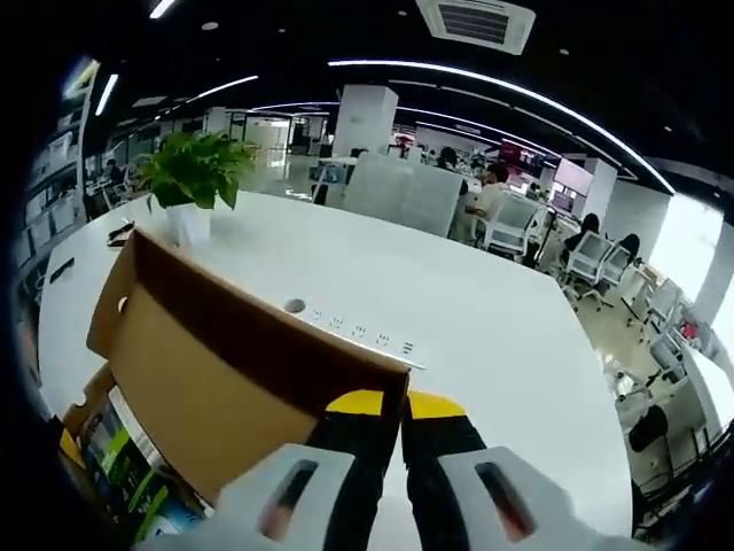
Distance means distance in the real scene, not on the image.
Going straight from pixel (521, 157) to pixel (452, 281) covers 299.1 centimetres.
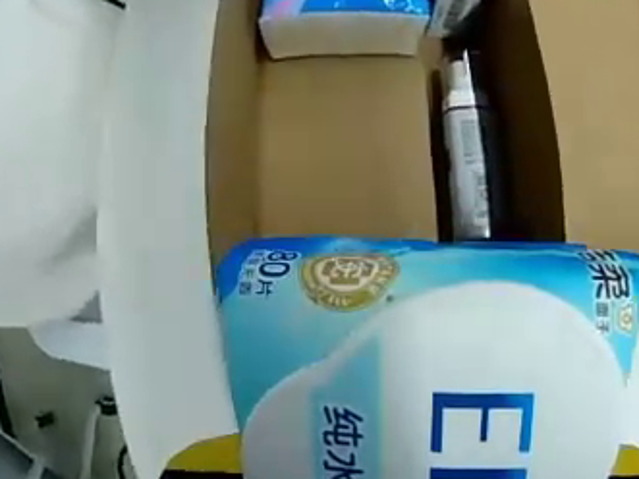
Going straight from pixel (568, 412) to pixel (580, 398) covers 0.3 centimetres.
